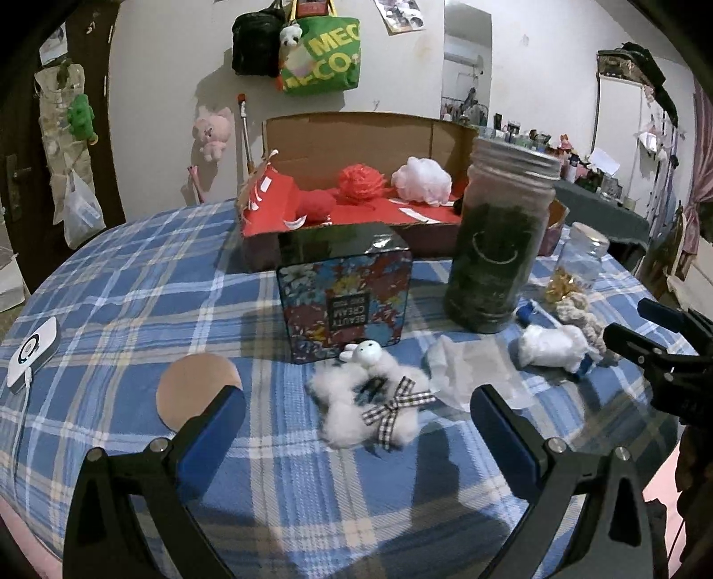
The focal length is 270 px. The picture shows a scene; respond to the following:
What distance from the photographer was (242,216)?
0.633ft

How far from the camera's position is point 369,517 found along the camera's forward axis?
0.09m

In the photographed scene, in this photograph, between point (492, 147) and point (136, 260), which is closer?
point (492, 147)

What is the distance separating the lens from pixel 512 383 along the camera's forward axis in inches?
5.32

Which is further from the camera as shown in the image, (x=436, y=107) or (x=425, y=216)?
(x=436, y=107)

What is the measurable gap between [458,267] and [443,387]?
80mm

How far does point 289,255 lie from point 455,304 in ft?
0.39

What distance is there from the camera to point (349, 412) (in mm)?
118

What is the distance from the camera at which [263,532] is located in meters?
0.08

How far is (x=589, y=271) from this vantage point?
16.8 centimetres

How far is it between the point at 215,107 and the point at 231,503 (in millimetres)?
1418

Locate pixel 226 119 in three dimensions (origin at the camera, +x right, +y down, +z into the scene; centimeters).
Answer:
(-58.0, -84.2, 89.6)

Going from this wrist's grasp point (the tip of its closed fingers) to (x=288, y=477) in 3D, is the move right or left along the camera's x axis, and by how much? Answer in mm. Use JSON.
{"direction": "left", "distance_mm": 30}

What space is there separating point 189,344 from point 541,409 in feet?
0.74

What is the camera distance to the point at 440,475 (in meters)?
0.10

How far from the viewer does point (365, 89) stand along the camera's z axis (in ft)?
3.15

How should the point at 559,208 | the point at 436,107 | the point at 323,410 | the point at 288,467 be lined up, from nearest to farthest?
the point at 288,467, the point at 323,410, the point at 559,208, the point at 436,107

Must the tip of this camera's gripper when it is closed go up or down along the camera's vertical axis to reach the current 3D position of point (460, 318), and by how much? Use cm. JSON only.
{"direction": "up", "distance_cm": 2.8}

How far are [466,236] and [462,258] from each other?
0.01 meters

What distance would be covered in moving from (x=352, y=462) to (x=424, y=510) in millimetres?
40

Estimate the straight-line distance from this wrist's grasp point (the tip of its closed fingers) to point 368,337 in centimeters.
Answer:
3.4

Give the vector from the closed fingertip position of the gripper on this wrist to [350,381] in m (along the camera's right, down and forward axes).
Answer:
(-0.003, 0.001, 0.003)

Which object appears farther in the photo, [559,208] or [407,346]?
[559,208]

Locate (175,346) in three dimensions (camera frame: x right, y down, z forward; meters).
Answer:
(-0.124, 0.026, 0.156)

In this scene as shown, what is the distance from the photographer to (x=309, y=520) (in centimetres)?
8.7

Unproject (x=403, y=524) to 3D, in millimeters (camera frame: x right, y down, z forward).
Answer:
(19, 89, 86)

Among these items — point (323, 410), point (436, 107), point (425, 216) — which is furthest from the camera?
point (436, 107)
